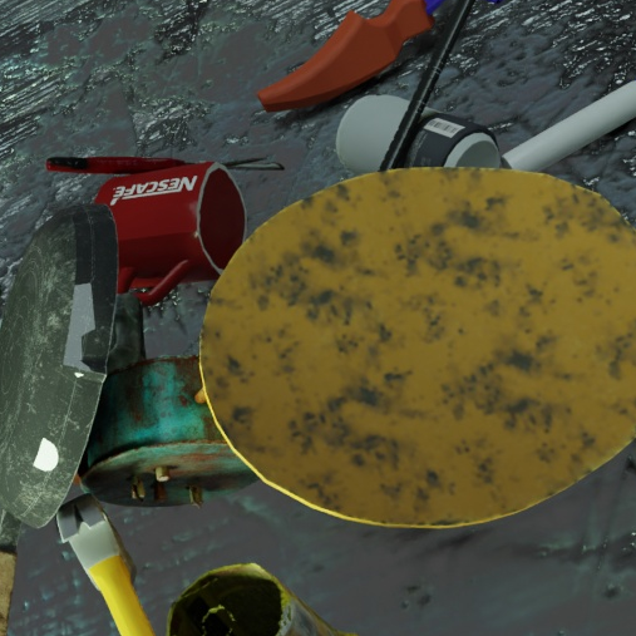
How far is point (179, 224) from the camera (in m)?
0.86
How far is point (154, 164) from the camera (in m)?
0.95
